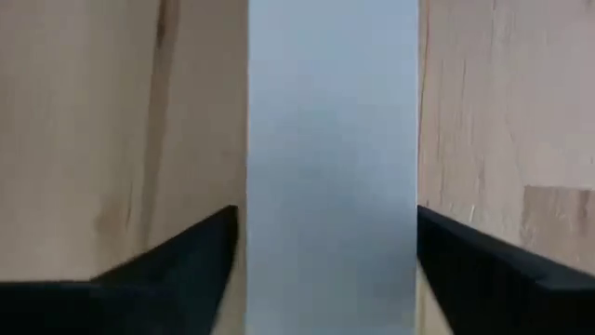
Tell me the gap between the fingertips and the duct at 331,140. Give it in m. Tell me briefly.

Close to 0.032m.

